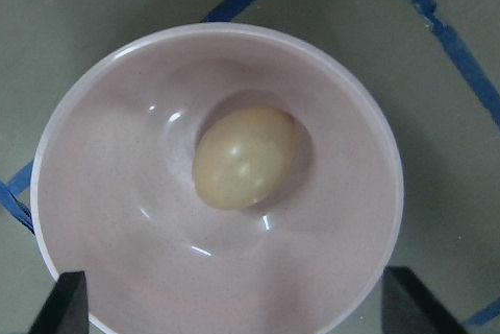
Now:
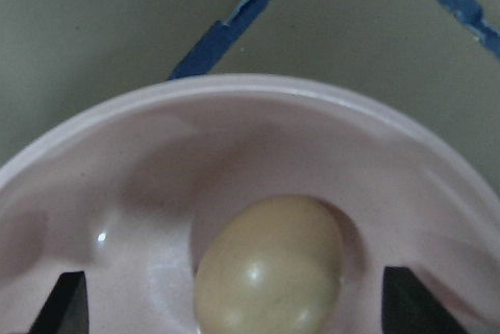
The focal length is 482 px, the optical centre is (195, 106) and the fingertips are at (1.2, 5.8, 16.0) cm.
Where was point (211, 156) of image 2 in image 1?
[225, 74]
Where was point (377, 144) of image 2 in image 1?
[334, 85]
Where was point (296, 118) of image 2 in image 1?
[284, 59]
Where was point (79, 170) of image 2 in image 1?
[138, 70]
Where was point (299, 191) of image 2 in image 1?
[280, 108]
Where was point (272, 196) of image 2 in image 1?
[259, 106]
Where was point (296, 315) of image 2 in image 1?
[256, 180]
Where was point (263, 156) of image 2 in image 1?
[259, 81]
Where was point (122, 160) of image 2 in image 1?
[167, 68]
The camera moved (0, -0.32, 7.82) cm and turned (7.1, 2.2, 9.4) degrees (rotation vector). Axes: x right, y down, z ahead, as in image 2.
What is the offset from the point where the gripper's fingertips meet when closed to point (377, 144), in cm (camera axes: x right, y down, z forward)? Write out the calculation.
In image 1: (334, 85)
Lens distortion: small
With the camera's turn undone = (334, 85) rotated by (-7.1, -2.2, -9.4) degrees = (314, 124)
Parallax in x = 314 - 377 = -63 px
Pixels from centre = 314 - 195 = 119 px
Depth = (focal length * move right - pixels from centre * move ahead) / parallax = (482 * 0 - 119 * 7.82) / (-63) = (0 - 930.58) / (-63) = -930.58 / (-63) = 14.8 cm
Right of the camera = (x - centre x) * depth / focal length = (377 - 195) * 14.8 / 482 = 5.6 cm
Down from the camera = (y - centre y) * depth / focal length = (144 - 106) * 14.8 / 482 = 1.2 cm
From the fingertips = (right, down, depth) - fingertips = (5.6, 1.2, 14.8) - (1.2, 5.8, 16.0) = (4.4, -4.6, -1.2) cm
Would closing now pinch that exact spot? no
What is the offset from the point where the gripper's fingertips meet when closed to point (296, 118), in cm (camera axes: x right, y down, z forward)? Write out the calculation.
In image 1: (284, 59)
Lens distortion: small
With the camera's turn undone = (284, 59) rotated by (-7.1, -2.2, -9.4) degrees = (261, 107)
Parallax in x = 261 - 296 = -35 px
Pixels from centre = 261 - 195 = 66 px
Depth = (focal length * move right - pixels from centre * move ahead) / parallax = (482 * 0 - 66 * 7.82) / (-35) = (0 - 516.12) / (-35) = -516.12 / (-35) = 14.7 cm
Right of the camera = (x - centre x) * depth / focal length = (296 - 195) * 14.7 / 482 = 3.1 cm
Down from the camera = (y - centre y) * depth / focal length = (118 - 106) * 14.7 / 482 = 0.4 cm
From the fingertips = (right, down, depth) - fingertips = (3.1, 0.4, 14.7) - (1.2, 5.8, 16.0) = (1.9, -5.4, -1.3) cm
Would closing now pinch that exact spot? no
